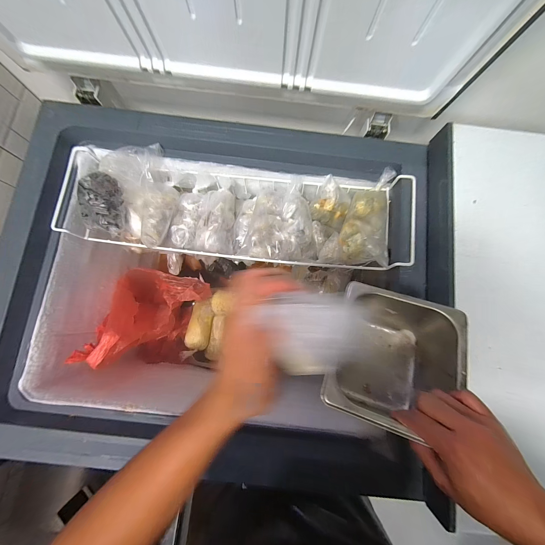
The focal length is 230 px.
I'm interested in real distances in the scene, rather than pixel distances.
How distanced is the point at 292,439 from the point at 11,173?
0.873 meters

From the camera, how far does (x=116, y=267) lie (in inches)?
26.53

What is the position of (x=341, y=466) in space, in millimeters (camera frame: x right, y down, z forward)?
(128, 360, 431)

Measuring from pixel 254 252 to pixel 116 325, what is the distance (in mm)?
324

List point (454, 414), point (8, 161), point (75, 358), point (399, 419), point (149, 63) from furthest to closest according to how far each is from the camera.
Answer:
point (8, 161), point (75, 358), point (149, 63), point (399, 419), point (454, 414)

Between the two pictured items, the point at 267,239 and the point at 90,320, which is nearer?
the point at 267,239

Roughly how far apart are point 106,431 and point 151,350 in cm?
39.4

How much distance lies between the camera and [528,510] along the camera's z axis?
19.3cm

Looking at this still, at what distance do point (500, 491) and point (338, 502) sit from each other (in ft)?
1.025

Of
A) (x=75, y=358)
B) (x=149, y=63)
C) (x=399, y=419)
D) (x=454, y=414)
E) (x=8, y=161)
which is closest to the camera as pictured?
(x=454, y=414)

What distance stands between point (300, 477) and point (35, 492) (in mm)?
781

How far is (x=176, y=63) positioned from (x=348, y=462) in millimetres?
762

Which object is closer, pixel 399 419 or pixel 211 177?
pixel 399 419

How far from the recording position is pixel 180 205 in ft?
1.863

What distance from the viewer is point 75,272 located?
1.751ft

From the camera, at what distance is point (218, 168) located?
538 mm

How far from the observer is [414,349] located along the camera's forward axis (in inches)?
15.15

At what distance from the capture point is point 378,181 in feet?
1.708

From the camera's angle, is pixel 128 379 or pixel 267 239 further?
pixel 128 379

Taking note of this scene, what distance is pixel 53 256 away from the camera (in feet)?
1.565

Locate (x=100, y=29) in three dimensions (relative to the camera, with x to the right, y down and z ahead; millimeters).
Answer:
(-261, -368, 351)

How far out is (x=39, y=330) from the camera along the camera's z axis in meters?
0.454

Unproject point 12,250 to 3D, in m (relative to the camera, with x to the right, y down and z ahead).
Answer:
(-0.491, -0.041, 0.438)
